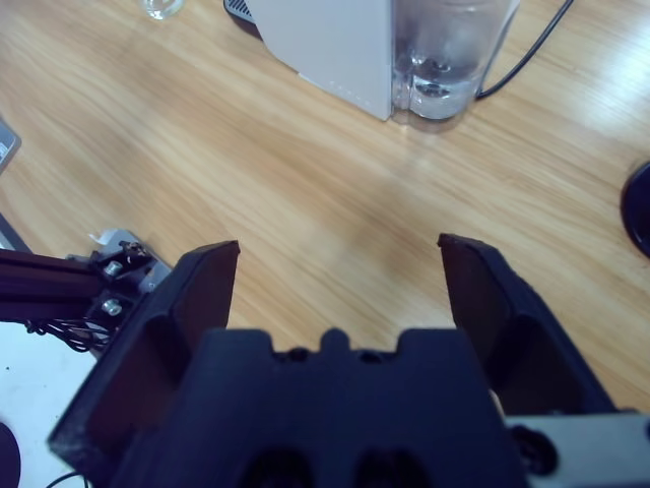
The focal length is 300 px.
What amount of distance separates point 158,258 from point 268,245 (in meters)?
0.134

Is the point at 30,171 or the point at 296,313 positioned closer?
the point at 296,313

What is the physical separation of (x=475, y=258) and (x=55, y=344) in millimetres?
477

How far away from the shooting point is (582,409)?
55mm

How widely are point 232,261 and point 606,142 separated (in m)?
0.362

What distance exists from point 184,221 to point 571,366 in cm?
37.3

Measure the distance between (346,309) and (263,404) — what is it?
25.6cm

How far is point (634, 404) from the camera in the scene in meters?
0.243

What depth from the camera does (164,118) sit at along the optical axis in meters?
0.384

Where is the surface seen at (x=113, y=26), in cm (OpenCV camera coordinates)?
(-32.7, -34.3, 43.3)

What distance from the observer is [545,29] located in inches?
12.20

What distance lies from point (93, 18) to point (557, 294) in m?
0.720

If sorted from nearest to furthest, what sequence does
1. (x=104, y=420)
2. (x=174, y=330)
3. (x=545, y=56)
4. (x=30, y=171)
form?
1. (x=104, y=420)
2. (x=174, y=330)
3. (x=545, y=56)
4. (x=30, y=171)

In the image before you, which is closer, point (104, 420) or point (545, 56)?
point (104, 420)

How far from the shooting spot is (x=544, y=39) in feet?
1.016

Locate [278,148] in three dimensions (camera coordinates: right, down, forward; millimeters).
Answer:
(-63, -126, 346)

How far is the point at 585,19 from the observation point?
30.6 cm

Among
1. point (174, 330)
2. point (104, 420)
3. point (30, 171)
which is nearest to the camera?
point (104, 420)

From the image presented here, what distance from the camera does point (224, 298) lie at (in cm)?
11.0

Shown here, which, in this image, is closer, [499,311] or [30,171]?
[499,311]

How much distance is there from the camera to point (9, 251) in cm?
23.7

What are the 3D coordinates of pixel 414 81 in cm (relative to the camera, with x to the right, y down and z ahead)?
(7.0, -15.2, 26.0)

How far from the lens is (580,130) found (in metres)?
0.289
